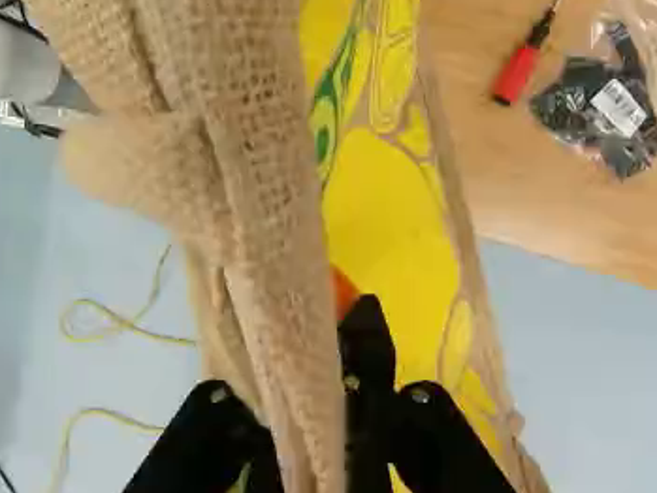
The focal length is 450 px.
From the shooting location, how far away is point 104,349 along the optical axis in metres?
1.464

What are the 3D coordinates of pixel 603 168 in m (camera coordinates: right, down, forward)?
(0.314, -0.089, 0.512)

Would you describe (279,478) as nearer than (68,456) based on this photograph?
Yes

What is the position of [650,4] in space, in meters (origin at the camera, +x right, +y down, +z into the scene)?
(0.350, -0.262, 0.467)

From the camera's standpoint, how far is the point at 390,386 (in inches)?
5.40

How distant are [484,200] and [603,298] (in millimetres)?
855

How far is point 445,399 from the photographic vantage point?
127 mm

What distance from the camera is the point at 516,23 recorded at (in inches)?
19.44

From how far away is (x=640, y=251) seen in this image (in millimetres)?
524

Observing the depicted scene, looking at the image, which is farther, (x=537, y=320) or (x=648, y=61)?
(x=537, y=320)

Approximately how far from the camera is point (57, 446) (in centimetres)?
156.1

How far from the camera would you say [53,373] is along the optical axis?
59.60 inches

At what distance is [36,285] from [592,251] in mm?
1583

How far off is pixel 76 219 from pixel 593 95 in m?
1.431

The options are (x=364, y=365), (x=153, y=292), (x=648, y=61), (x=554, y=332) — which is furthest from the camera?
(x=153, y=292)

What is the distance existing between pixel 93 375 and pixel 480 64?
1.504 metres

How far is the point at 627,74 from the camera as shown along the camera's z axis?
1.573 feet
